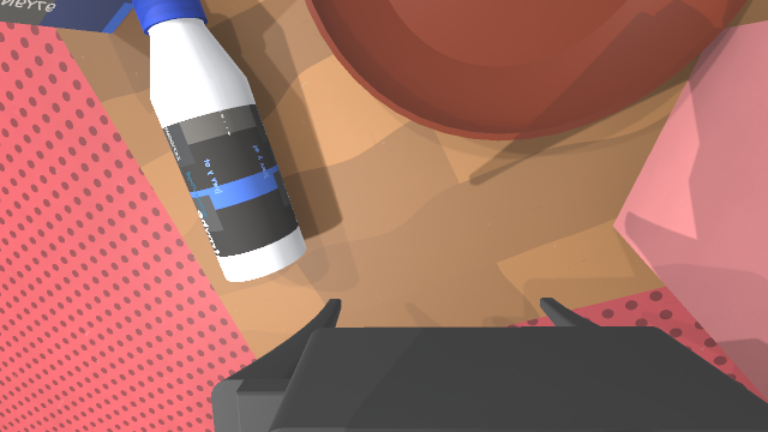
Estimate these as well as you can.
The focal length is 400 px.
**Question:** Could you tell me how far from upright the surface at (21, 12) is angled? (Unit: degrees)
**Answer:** 0

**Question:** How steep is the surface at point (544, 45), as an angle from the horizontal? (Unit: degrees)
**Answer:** 0

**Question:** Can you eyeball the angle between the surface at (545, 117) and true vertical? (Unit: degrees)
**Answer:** 46

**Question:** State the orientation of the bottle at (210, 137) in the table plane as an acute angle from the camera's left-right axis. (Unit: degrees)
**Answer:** 74

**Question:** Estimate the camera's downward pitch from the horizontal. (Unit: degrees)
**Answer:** 67

